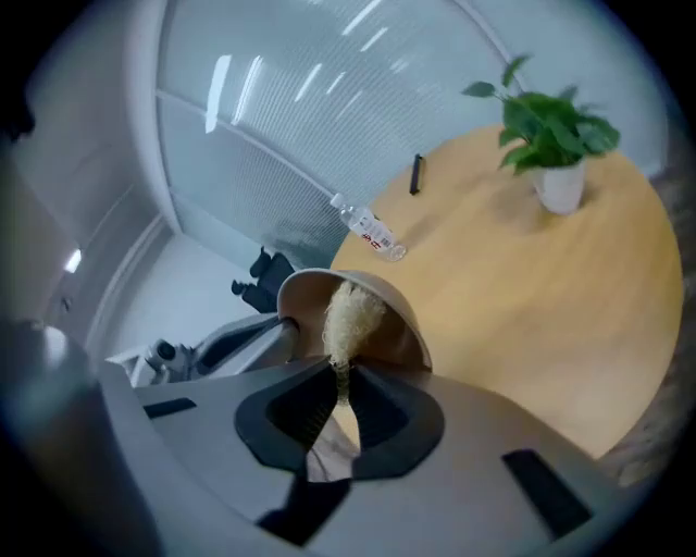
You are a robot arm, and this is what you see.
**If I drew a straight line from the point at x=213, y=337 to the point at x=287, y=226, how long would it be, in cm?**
136.6cm or so.

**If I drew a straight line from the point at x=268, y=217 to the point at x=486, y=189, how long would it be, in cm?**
146.0cm or so.

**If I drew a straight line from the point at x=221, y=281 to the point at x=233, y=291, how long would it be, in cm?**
91.4cm or so.

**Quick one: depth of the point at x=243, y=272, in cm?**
259.7cm, roughly.

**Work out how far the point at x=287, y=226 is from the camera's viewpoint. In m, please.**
Roughly 1.346m from the viewpoint.

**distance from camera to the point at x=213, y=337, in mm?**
It's 130mm away.

